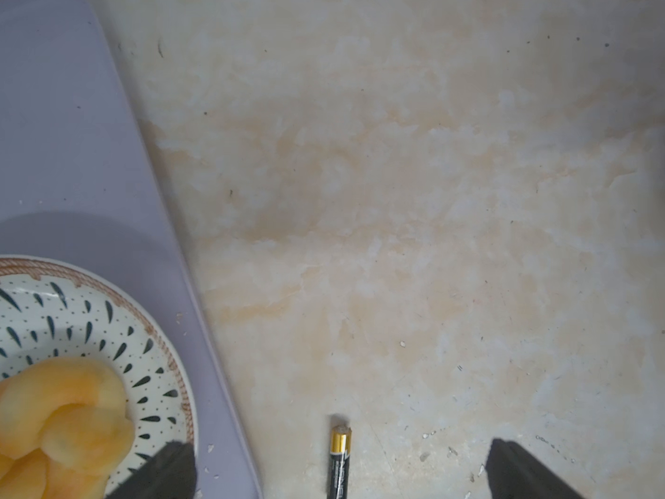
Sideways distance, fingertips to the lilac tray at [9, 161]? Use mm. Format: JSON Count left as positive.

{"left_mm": 205}

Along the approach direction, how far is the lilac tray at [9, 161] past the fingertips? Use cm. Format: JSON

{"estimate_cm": 14.7}

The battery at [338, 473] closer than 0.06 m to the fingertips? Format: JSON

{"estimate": false}

